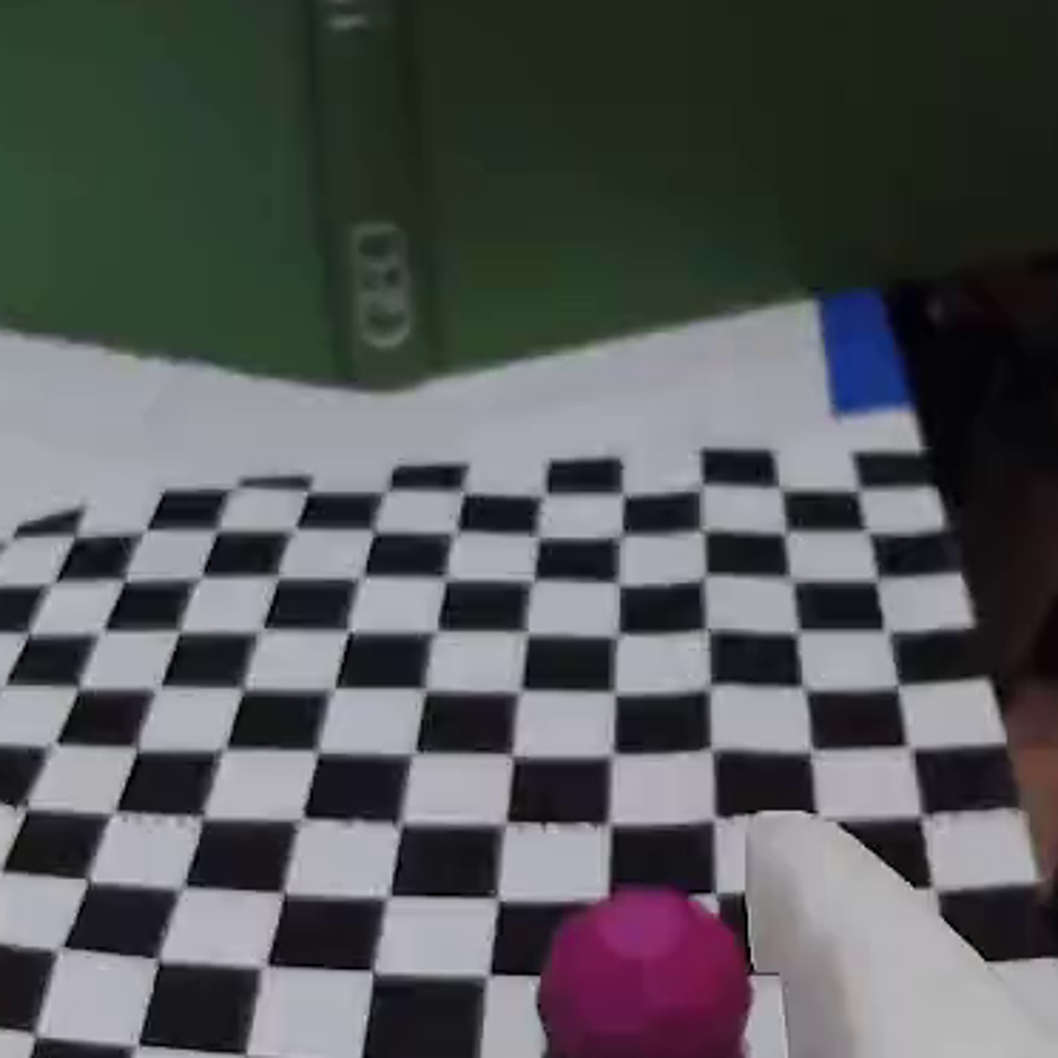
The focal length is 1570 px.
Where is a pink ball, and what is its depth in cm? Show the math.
Pixel: (649, 988)
Edge pixels: (538, 1001), (749, 1001)
Apparent span = 749 - 538 = 211 px
Real span ≈ 3.2 cm
Depth = focal length × real span / apparent span = 1570 × 3.2 / 211 = 23.8 cm
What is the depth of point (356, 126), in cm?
39.7
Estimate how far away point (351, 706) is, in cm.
32.8
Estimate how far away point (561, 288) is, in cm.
45.0
